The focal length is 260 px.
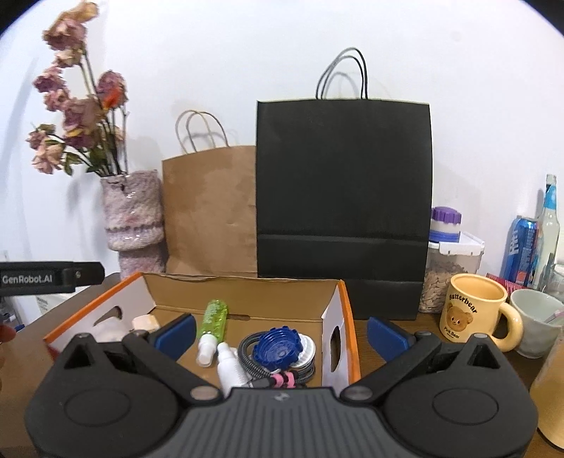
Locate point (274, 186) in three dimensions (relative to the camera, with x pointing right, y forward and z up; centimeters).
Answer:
(-1.3, 36.4, 9.7)

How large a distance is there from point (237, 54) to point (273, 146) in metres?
0.260

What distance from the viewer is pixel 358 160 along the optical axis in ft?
1.079

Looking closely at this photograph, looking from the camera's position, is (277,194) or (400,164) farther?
(277,194)

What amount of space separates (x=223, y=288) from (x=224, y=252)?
80mm

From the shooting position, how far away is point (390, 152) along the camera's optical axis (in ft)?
1.030

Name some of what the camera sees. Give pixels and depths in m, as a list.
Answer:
- black paper bag [344,197]: 0.348 m
- white spray bottle [229,366]: 0.252 m
- brown paper bag [212,211]: 0.439 m
- blue ridged cap [279,347]: 0.261 m
- yellow bear mug [472,310]: 0.272 m
- orange-edged cardboard box [347,310]: 0.275 m

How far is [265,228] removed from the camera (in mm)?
382

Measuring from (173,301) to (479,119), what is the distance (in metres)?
0.662

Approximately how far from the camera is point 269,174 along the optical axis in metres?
0.360

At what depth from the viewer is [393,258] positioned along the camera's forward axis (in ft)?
1.160

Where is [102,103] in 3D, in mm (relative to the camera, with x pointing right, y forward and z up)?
(-295, 298, 247)

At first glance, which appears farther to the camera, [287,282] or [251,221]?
[251,221]

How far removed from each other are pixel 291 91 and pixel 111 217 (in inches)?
16.22

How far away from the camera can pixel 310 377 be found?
26.5cm

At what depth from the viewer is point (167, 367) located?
6.5 cm

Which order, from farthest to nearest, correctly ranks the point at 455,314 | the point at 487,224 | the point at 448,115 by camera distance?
the point at 487,224 → the point at 448,115 → the point at 455,314

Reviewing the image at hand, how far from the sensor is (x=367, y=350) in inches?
12.35
